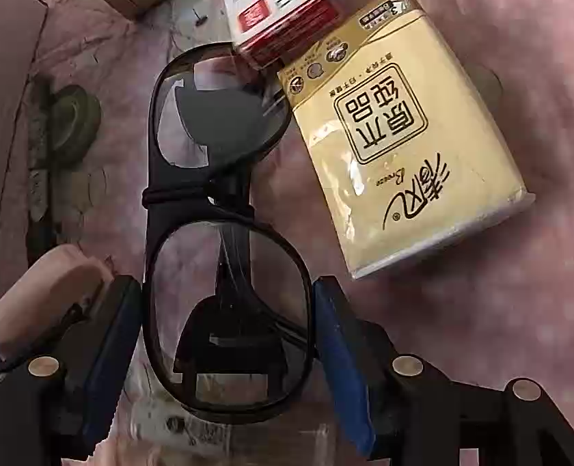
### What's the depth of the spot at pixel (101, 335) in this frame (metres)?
0.088 m.

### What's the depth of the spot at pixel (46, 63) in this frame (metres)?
0.234 m.

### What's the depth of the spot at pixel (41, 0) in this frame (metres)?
0.262 m.

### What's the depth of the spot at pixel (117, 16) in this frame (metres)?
0.211 m.

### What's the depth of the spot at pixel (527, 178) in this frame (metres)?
0.115 m.

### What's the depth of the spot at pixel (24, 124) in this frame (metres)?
0.231 m.

